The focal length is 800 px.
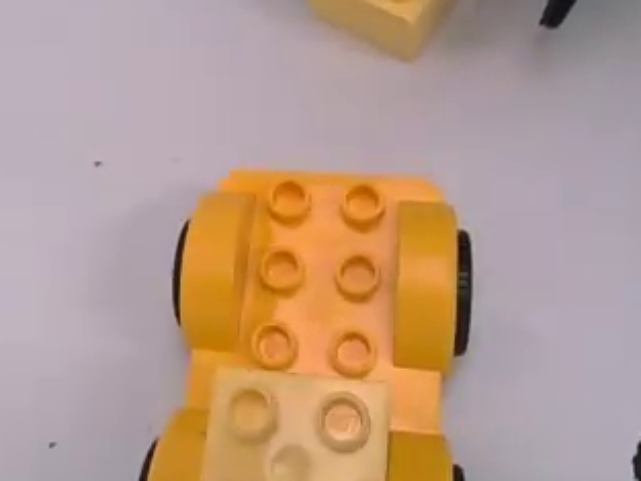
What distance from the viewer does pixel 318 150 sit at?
0.204 m

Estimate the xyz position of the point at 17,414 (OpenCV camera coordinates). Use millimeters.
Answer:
(-71, 41, 186)

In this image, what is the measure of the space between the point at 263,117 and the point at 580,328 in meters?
0.091

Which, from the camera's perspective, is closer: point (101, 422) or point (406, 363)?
point (406, 363)

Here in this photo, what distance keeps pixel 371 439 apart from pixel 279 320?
35mm

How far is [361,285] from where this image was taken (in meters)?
0.169

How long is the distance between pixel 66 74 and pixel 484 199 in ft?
0.388

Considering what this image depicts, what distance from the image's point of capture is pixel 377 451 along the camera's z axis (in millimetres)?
141

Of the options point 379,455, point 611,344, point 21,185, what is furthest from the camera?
point 21,185

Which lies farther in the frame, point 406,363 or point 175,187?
point 175,187

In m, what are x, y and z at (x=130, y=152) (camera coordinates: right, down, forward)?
(-0.050, -0.023, 0.207)

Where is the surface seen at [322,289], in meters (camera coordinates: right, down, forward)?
(0.000, 0.010, 0.169)

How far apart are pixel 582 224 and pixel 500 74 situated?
44 millimetres

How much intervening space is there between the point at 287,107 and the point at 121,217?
52mm

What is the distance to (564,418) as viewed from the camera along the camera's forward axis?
179mm

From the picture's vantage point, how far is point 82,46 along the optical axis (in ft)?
0.721

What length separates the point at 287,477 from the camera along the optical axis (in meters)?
0.140

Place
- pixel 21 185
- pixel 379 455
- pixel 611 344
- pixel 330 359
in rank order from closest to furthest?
pixel 379 455, pixel 330 359, pixel 611 344, pixel 21 185

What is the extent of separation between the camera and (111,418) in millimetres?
185

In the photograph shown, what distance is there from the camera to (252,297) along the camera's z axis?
169mm

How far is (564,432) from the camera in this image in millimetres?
178

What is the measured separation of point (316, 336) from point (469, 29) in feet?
0.320

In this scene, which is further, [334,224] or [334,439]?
[334,224]
